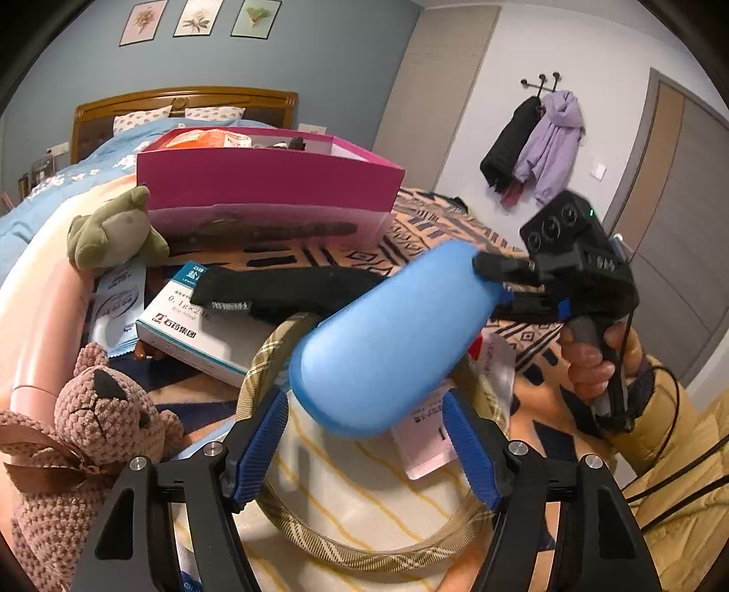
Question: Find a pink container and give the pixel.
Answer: (269, 191)

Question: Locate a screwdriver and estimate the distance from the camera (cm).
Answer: No screwdriver in view, so I can't say.

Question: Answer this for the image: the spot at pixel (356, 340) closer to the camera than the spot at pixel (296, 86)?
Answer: Yes.

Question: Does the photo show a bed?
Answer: Yes.

